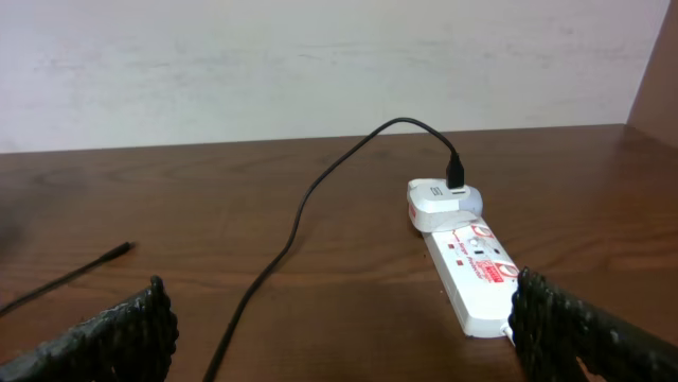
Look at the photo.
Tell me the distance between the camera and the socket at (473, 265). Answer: About 29.9 centimetres.
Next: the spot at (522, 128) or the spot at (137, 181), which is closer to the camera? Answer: Going with the spot at (137, 181).
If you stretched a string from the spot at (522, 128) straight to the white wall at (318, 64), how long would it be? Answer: About 38.4 centimetres, straight-line.
